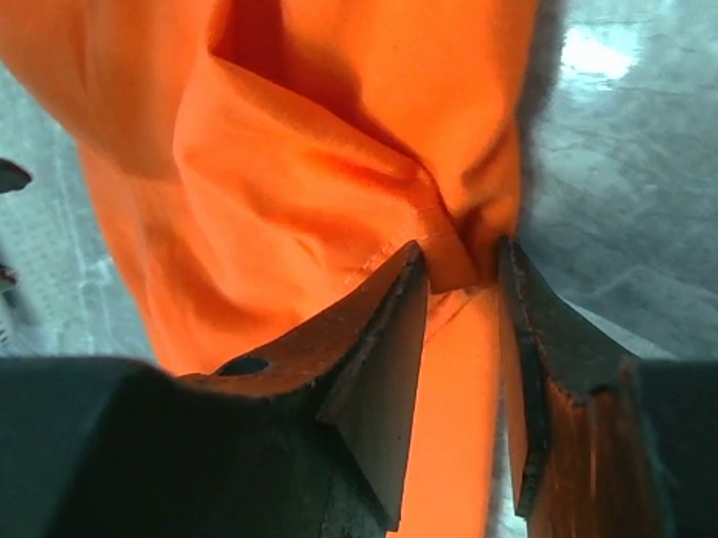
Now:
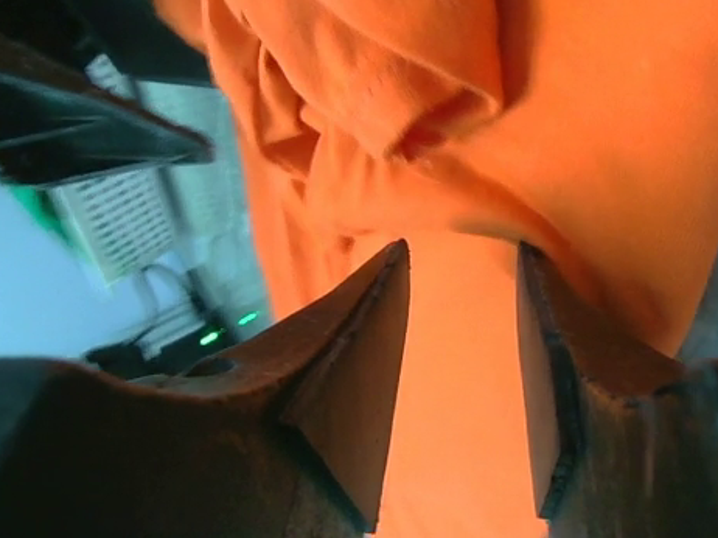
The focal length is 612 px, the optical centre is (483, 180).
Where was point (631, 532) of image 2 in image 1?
on the gripper
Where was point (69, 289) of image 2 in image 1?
out of view
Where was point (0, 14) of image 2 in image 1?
out of view
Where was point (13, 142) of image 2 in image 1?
out of view
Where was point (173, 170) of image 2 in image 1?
out of view
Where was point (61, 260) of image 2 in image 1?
out of view
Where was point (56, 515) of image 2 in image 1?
on the gripper
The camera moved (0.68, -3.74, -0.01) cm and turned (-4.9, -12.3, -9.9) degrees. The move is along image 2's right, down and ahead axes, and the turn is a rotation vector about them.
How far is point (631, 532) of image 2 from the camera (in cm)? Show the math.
Same point in image 1: it moves with the camera, so can't triangulate
Depth by eye ≈ 5.6 cm
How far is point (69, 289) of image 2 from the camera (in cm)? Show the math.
Same point in image 1: out of view, so can't triangulate
Depth by eye ≈ 84.3 cm
